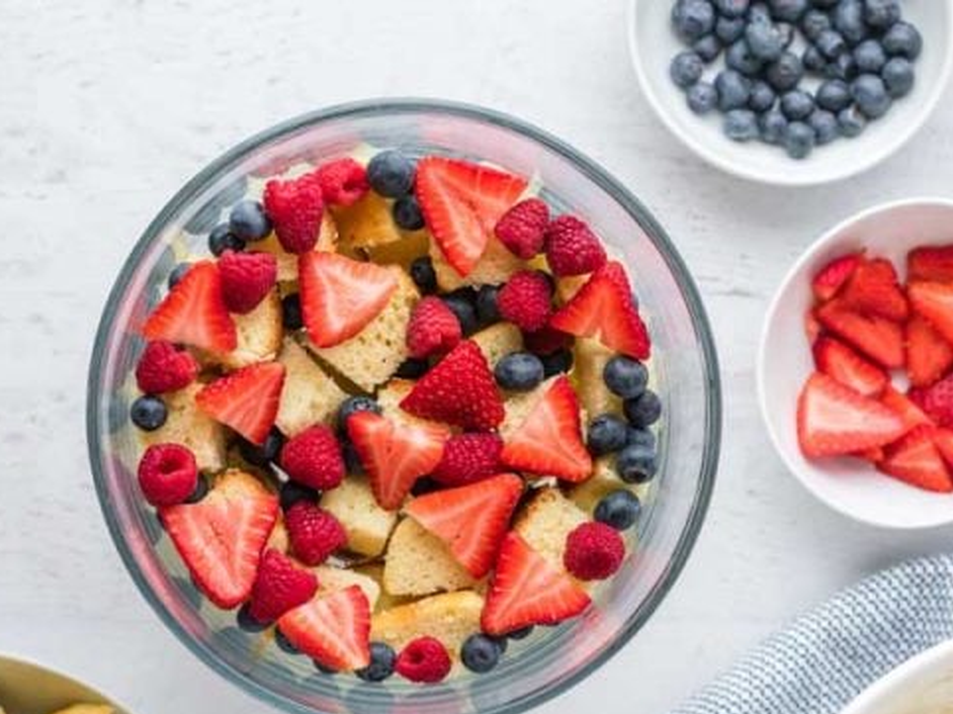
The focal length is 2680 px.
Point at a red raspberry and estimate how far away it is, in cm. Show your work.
Pixel: (295, 212)
Edge pixels: (293, 180), (301, 252)
Apparent size = sqrt((301 - 293)**2 + (252 - 180)**2) = 72 px
Actual size ~ 2.2 cm
Depth = focal length * actual size / apparent size = 2680 * 2.2 / 72 = 81.9 cm
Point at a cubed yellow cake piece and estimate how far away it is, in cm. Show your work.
Pixel: (376, 341)
Edge pixels: (348, 378), (414, 285)
Apparent size = sqrt((414 - 348)**2 + (378 - 285)**2) = 114 px
Actual size ~ 3.6 cm
Depth = focal length * actual size / apparent size = 2680 * 3.6 / 114 = 84.6 cm
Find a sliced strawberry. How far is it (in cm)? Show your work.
Pixel: (222, 542)
Edge pixels: (218, 606), (226, 499)
Apparent size = sqrt((226 - 218)**2 + (606 - 499)**2) = 107 px
Actual size ~ 3.3 cm
Depth = focal length * actual size / apparent size = 2680 * 3.3 / 107 = 82.7 cm
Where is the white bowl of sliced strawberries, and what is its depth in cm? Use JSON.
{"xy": [916, 362], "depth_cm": 97.2}
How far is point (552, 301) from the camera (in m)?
0.858
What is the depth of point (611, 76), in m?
0.962
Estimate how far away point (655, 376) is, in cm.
88.6
